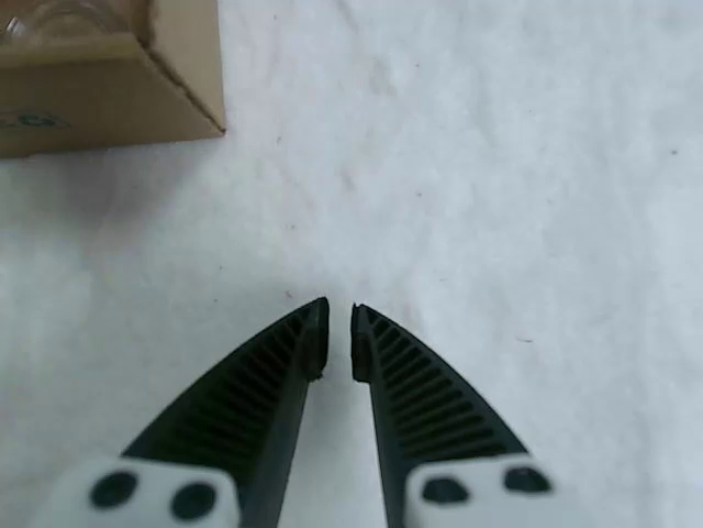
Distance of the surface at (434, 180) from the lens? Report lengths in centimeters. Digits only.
15.2
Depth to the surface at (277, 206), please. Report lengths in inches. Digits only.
6.0
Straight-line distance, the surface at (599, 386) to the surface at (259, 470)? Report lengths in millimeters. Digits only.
106
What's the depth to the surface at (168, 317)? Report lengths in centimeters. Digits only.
15.0
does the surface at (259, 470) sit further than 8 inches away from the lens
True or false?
false
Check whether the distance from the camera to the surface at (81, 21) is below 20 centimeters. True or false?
true
